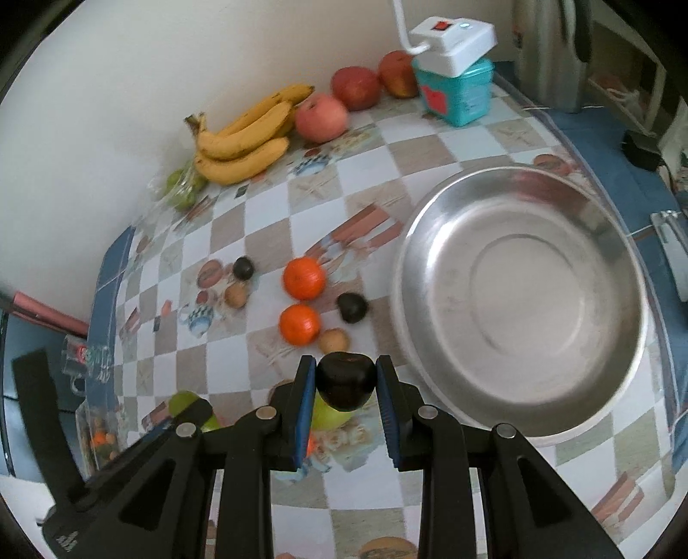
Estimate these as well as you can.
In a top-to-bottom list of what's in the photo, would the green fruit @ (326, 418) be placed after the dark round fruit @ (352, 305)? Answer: Yes
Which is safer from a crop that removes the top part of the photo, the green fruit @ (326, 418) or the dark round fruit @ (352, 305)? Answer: The green fruit
